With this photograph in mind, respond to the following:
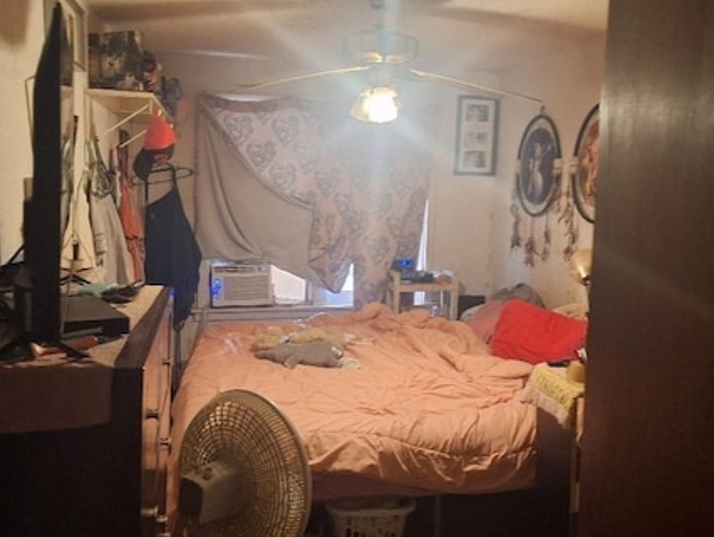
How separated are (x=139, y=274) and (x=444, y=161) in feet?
8.40

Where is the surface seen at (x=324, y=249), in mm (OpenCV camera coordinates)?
(-259, -156, 4581)

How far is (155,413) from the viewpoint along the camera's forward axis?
129cm

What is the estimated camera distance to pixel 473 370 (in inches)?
113

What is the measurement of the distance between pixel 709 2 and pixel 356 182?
3.92m

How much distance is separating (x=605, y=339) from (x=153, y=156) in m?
3.66

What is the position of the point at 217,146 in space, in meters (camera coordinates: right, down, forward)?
(-1.06, -0.92, 4.33)

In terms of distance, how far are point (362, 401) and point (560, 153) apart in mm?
2323

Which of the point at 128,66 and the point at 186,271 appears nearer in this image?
the point at 128,66

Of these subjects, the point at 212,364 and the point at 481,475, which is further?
the point at 212,364

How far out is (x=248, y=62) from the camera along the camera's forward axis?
14.2 feet

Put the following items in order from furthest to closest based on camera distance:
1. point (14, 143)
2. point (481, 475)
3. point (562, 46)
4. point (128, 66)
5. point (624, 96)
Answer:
point (562, 46) > point (128, 66) > point (481, 475) > point (14, 143) > point (624, 96)

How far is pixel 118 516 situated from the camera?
3.30ft

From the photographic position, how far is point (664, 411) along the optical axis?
788mm

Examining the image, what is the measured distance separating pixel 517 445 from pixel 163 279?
9.02 ft

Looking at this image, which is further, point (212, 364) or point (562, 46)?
point (562, 46)

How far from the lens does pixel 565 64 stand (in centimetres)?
374

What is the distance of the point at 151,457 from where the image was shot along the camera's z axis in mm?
1236

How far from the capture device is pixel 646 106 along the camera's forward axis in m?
0.82

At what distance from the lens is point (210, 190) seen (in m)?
4.36

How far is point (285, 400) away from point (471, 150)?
301 cm

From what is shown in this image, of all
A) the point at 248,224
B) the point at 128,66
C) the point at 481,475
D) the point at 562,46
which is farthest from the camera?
the point at 248,224

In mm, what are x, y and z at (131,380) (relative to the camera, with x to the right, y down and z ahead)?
(-387, 191, 1002)
